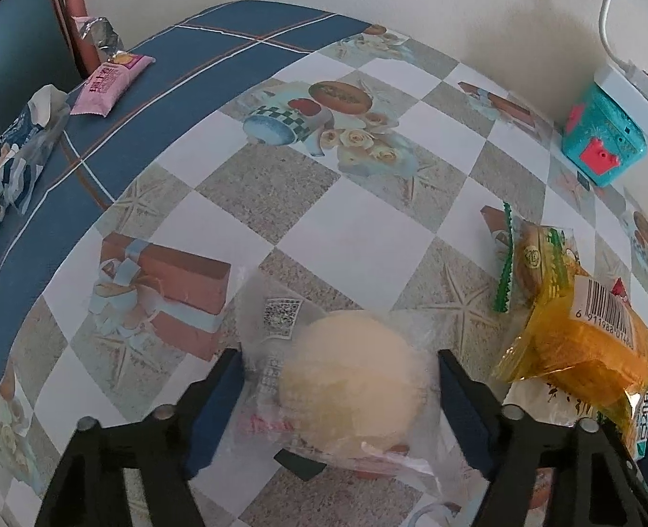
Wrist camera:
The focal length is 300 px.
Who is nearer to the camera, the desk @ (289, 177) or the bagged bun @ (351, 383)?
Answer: The bagged bun
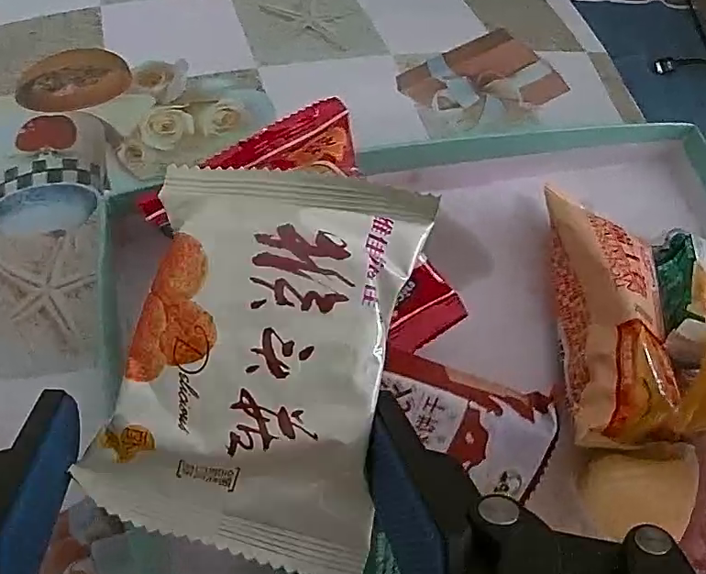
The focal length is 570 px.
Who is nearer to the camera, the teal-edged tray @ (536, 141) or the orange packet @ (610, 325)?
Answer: The orange packet
